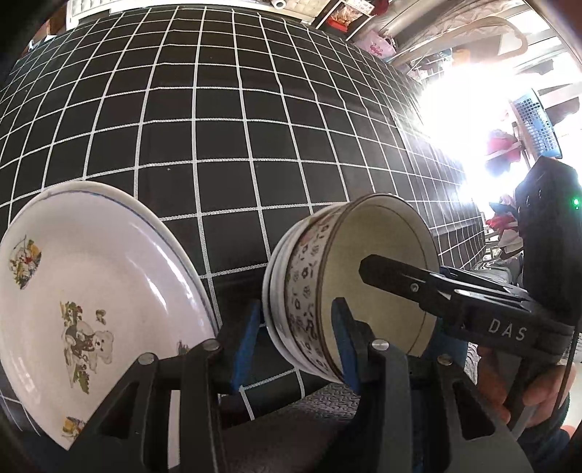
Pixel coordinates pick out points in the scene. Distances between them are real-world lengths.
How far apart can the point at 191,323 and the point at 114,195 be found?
0.092 meters

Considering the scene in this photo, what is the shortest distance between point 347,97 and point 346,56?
159mm

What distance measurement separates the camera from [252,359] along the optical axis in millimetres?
160

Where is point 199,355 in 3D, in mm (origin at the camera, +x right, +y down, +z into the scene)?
(-34, 41, 69)

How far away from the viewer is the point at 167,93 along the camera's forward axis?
158 mm

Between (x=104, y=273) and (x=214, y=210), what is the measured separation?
99 mm

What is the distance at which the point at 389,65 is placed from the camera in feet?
1.427

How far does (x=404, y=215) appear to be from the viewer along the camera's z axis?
149mm

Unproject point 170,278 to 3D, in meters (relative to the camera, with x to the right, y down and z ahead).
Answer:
(-0.076, 0.022, 0.121)

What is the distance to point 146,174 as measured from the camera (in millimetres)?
144

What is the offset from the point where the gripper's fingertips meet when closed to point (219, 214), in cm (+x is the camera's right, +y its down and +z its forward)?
(-5.9, -5.7, 3.9)

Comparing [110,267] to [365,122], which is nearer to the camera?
[110,267]

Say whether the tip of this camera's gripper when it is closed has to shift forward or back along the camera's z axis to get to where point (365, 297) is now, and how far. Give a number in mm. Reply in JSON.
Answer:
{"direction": "forward", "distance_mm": 37}

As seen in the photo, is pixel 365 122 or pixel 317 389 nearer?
pixel 317 389

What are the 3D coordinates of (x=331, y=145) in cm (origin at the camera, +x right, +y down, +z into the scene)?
(4.4, -11.5, 24.3)

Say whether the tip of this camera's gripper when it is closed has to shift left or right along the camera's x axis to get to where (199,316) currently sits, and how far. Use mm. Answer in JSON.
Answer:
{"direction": "left", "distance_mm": 57}

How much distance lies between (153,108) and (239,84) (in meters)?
0.100

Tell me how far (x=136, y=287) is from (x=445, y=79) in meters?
2.534

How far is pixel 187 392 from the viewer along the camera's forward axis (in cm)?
5.1

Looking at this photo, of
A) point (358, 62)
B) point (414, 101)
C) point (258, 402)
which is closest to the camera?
point (258, 402)

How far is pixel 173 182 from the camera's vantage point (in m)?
0.155

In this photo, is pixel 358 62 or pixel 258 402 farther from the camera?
pixel 358 62

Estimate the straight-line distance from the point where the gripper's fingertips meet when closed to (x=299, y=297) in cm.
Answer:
3.0

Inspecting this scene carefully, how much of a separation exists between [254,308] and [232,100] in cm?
20.3

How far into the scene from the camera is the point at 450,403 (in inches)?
1.70

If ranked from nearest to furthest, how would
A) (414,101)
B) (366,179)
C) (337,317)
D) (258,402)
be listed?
1. (337,317)
2. (258,402)
3. (366,179)
4. (414,101)

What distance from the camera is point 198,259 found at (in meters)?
0.156
